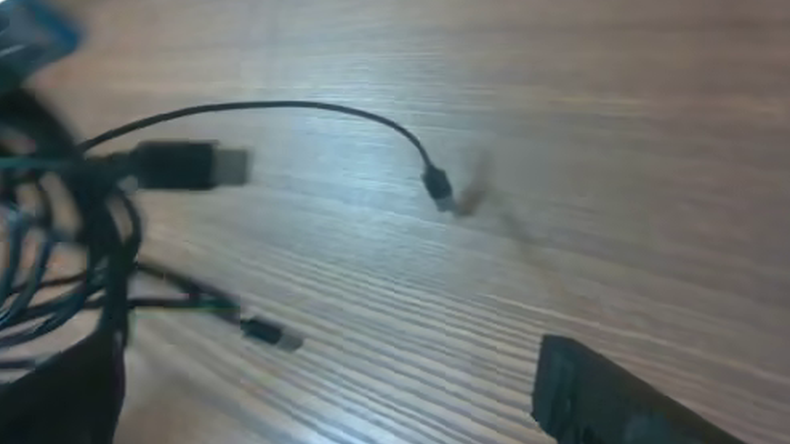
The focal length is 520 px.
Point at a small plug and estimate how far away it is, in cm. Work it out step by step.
Location: (433, 178)
Opposite edges: (429, 167), (451, 210)
Size in the image = sqrt((451 - 429)^2 + (210 - 167)^2) = 48 px
Actual size ≈ 3.3 cm
Depth = focal length * actual size / size in the image = 520 * 3.3 / 48 = 35.8 cm
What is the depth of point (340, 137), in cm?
40.8
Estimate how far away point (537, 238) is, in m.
0.309
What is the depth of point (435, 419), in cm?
32.3
